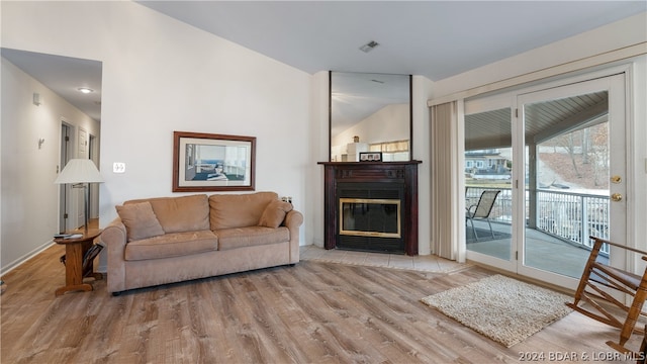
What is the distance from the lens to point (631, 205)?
2383mm

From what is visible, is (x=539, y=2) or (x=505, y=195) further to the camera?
(x=505, y=195)

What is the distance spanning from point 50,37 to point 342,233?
4.03 m

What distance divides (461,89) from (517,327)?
282 centimetres

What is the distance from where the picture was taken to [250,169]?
4.04 m

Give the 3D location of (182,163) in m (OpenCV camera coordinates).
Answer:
(-1.77, -0.24, 3.62)

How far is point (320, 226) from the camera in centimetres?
432

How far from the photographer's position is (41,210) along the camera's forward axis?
3.91 metres

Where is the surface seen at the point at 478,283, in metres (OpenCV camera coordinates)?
(1.57, 1.03, 2.92)

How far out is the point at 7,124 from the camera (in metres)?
3.15

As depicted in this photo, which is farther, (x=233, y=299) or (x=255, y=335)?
(x=233, y=299)

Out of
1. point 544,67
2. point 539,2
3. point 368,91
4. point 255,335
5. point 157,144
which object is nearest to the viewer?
point 255,335

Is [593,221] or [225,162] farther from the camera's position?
[225,162]

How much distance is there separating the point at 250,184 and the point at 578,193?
3.70 metres

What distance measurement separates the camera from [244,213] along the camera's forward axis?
3643mm

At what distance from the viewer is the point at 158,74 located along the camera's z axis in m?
3.49

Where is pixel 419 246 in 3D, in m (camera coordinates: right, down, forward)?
(1.32, 0.89, 3.98)

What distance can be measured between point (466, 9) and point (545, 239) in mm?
2431

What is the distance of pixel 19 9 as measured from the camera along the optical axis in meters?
2.88

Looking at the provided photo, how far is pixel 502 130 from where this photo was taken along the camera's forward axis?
333 centimetres

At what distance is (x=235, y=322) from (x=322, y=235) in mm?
2219

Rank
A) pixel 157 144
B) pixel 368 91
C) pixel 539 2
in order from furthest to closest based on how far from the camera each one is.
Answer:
pixel 368 91
pixel 157 144
pixel 539 2

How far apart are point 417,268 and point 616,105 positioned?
2380 millimetres
